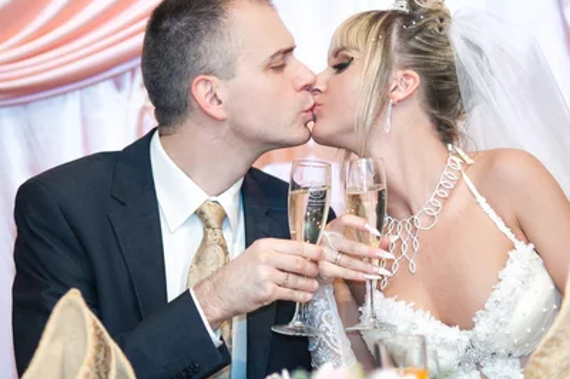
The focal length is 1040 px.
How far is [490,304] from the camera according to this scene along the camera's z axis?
2.87 m

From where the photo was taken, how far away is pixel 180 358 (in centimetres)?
236

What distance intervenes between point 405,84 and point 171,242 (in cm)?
85

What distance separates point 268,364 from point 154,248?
44 centimetres

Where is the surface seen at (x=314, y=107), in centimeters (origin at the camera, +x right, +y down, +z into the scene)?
(9, -25, 316)

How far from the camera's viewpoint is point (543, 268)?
2873 millimetres

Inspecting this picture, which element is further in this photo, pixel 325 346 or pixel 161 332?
pixel 325 346

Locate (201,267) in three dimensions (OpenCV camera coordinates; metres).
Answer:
(-0.22, 0.20, 2.76)

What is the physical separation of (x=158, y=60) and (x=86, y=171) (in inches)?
17.3

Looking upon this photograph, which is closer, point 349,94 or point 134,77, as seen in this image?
point 349,94

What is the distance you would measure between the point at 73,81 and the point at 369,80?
107 centimetres

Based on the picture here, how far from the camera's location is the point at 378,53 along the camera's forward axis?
10.1 ft

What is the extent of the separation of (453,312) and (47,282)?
114cm

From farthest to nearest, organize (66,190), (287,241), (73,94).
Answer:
(73,94) > (66,190) > (287,241)

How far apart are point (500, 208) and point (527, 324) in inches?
13.4

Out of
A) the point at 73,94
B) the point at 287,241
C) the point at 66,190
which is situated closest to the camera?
the point at 287,241

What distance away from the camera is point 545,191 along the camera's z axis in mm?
2820

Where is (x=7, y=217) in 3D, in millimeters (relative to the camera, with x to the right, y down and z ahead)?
(-938, 94, 3575)

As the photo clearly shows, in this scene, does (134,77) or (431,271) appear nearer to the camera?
(431,271)

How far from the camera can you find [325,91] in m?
3.13

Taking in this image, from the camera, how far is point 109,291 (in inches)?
106

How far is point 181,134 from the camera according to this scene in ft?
9.96

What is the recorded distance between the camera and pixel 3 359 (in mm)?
3536
